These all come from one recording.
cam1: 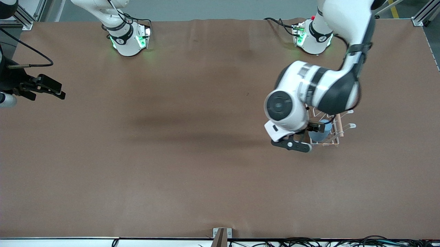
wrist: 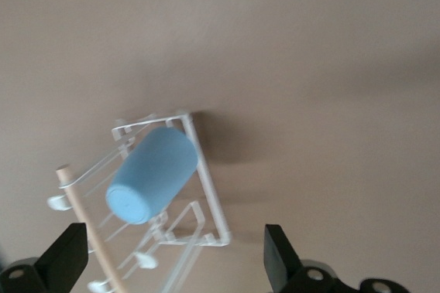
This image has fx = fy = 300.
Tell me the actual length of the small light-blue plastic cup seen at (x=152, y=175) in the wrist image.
12.5 centimeters.

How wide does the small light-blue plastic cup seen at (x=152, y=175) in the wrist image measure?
6.9 centimeters.

